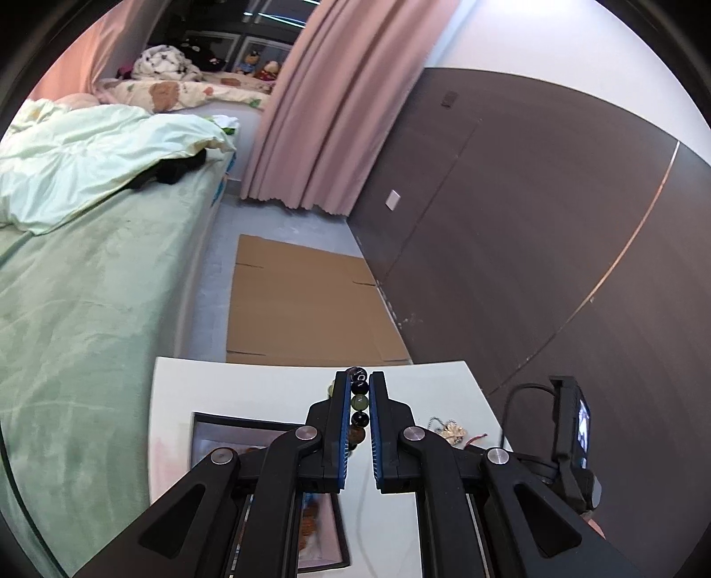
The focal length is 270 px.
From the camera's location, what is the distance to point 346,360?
3.038 ft

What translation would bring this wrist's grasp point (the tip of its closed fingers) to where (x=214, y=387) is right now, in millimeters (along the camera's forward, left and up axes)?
(101, 139, -41)

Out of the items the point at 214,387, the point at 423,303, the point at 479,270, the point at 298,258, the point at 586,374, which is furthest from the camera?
the point at 298,258

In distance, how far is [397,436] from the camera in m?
0.07

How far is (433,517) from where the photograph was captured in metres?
0.04

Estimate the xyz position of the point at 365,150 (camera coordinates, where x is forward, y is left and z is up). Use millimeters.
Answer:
(1372, -43, 904)

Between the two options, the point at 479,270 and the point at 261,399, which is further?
the point at 479,270

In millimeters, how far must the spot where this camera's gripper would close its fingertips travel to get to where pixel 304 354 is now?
769

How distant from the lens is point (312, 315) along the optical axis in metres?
1.01

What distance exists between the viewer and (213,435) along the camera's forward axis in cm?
18.0

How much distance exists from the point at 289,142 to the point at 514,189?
1.11m

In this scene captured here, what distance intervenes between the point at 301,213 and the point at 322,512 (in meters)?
1.66

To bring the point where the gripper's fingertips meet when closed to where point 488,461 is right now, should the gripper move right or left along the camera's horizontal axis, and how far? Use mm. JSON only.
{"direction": "right", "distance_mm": 35}

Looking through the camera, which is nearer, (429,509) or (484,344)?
(429,509)

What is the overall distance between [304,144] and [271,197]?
0.38m

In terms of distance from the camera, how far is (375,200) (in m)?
1.45

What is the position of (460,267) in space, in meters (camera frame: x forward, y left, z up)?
(0.895, -0.354, 0.144)

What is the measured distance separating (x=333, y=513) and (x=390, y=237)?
1.25 m

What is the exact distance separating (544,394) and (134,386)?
0.81 meters

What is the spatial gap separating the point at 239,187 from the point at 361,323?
1058 mm

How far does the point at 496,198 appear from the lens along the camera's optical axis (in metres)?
0.77

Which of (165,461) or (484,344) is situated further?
(484,344)

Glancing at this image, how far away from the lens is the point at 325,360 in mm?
890

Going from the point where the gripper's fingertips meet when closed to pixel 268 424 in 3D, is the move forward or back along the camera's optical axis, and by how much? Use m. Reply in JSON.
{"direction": "forward", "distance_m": 0.054}

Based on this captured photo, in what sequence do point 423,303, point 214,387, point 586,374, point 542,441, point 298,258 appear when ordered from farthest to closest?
1. point 298,258
2. point 423,303
3. point 542,441
4. point 586,374
5. point 214,387

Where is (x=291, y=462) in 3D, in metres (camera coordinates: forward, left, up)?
(0.061, 0.017, -0.040)

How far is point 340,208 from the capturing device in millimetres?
1637
